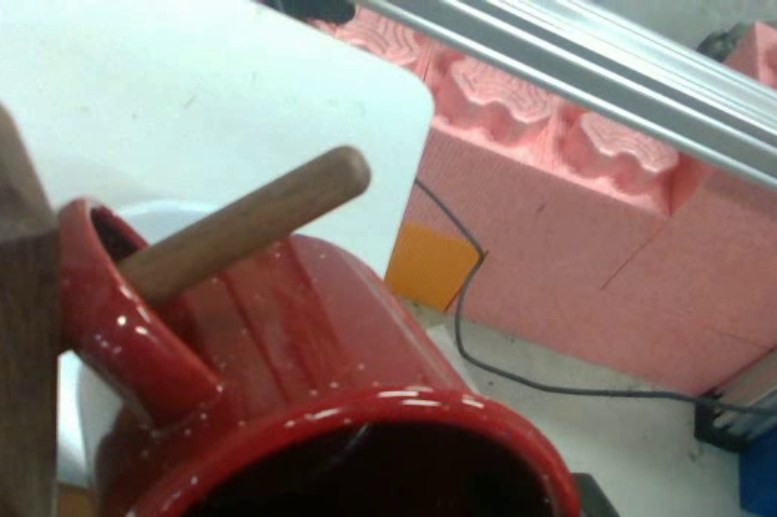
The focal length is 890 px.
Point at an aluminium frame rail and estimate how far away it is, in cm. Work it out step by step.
Pixel: (628, 65)
Opposite edges: (608, 115), (646, 29)
Size in pixels = sqrt((646 - 608)^2 + (115 - 29)^2) = 94 px
Actual size: about 8.1 cm
Depth = focal length * actual size / size in pixels = 890 * 8.1 / 94 = 76.7 cm
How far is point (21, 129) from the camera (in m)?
0.50
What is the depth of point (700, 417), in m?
1.27
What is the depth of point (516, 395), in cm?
122.2
